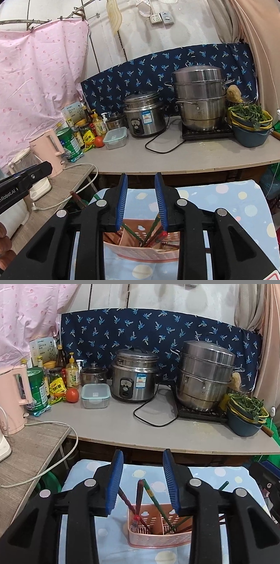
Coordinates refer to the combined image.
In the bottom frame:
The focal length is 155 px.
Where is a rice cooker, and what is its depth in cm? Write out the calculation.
Position in the image: (134, 375)
Edges: (112, 372), (155, 379)
Span in the image = √((155 - 112)² + (379 - 372)²) = 44 px
Actual span ≈ 22.6 cm
Distance = focal length × actual span / span in the image = 155 × 22.6 / 44 = 79.6 cm
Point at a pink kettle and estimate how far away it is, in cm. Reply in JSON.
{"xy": [9, 398], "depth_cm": 40.7}
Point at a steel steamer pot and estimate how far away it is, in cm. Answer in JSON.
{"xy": [205, 378], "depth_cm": 63.9}
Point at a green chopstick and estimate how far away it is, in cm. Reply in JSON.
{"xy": [153, 498], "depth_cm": 23.6}
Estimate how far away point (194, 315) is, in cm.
80.6
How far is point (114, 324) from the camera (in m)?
0.871
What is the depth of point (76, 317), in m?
0.845
